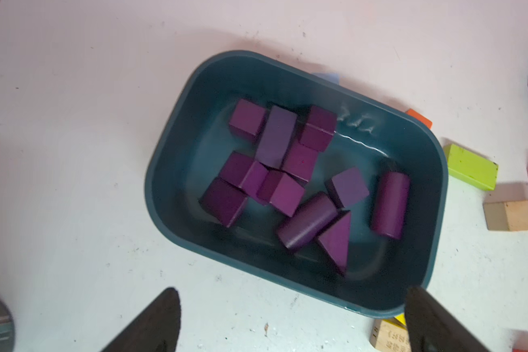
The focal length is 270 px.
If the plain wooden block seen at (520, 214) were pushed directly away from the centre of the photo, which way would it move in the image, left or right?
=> right
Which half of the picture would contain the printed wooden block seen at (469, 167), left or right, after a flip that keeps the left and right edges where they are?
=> right
